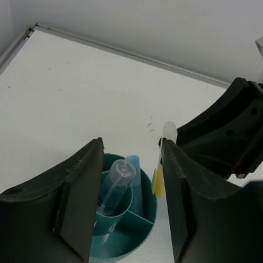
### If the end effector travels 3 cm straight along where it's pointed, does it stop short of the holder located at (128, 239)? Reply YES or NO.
NO

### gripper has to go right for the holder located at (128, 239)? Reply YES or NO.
NO

